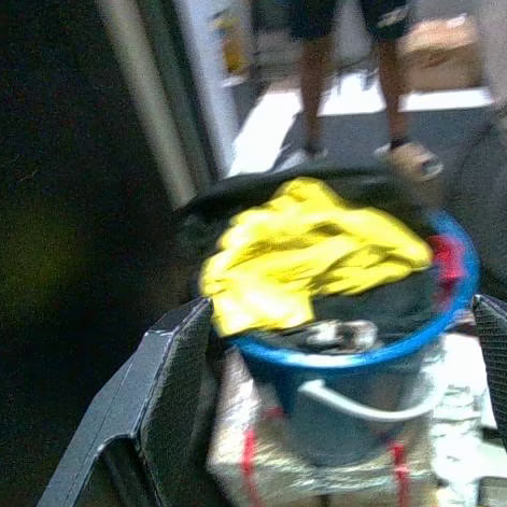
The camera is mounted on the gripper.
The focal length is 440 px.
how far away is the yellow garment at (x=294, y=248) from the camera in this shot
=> The distance between the lens and the yellow garment at (x=294, y=248) is 45.8 cm.
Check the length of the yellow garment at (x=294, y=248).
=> Based on the photo, the length of the yellow garment at (x=294, y=248) is estimated at 20.7 cm.
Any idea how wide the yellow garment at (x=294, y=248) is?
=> For the yellow garment at (x=294, y=248), the width is 12.2 cm.
